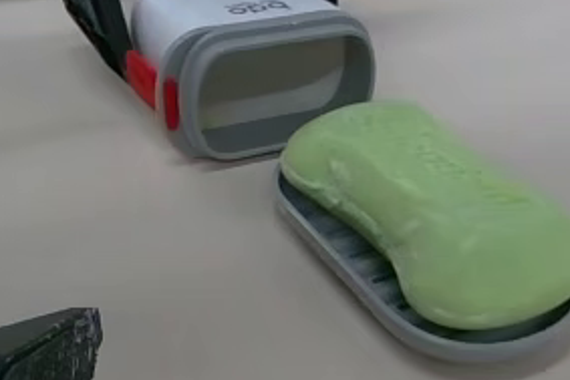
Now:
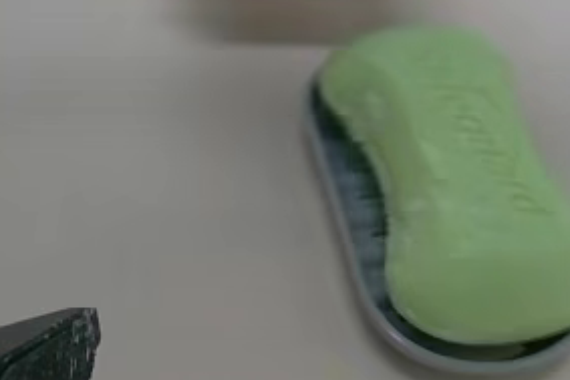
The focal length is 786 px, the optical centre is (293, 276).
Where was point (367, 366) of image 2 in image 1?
[385, 372]
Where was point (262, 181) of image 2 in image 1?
[236, 257]
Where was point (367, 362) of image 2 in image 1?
[384, 368]
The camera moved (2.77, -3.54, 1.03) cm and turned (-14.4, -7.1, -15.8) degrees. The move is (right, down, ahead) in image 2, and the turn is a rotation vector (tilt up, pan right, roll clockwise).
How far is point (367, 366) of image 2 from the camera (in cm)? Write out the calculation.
In image 1: (385, 372)
Lens distortion: small
With the camera's turn undone = (385, 372) rotated by (14.4, 7.1, 15.8) degrees = (482, 211)
Shift in y = 211 − 366 = -155 px
Pixels from centre = 211 − 276 = -65 px
Depth = (focal length × move down − pixels from centre × move ahead) ÷ shift = (786 × (-3.54) − (-65) × 1.03) ÷ (-155) = (-2782.44 − (-66.95)) ÷ (-155) = -2715.49 ÷ (-155) = 17.5 cm
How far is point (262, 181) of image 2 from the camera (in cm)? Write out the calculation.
In image 1: (236, 257)
Lens distortion: small
With the camera's turn undone = (236, 257) rotated by (14.4, 7.1, 15.8) degrees = (368, 54)
Shift in y = 54 − 181 = -127 px
Pixels from centre = 54 − 276 = -222 px
Depth = (focal length × move down − pixels from centre × move ahead) ÷ shift = (786 × (-3.54) − (-222) × 1.03) ÷ (-127) = (-2782.44 − (-228.66)) ÷ (-127) = -2553.78 ÷ (-127) = 20.1 cm
